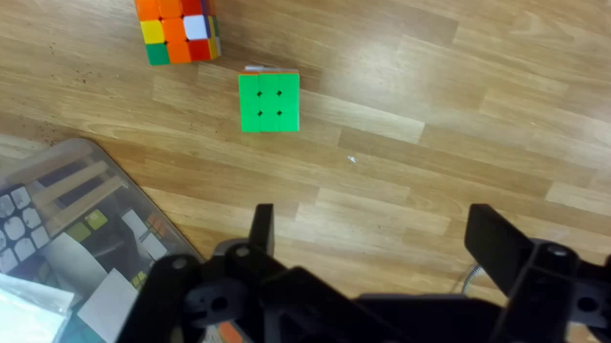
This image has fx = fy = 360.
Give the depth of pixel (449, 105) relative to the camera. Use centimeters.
40.8 centimeters

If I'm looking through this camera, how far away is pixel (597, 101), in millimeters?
411 millimeters

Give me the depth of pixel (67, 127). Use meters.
0.406 meters

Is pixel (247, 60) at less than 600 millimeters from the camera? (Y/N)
Y

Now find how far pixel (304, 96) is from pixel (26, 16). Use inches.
11.4 inches

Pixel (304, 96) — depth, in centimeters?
39.8 centimeters

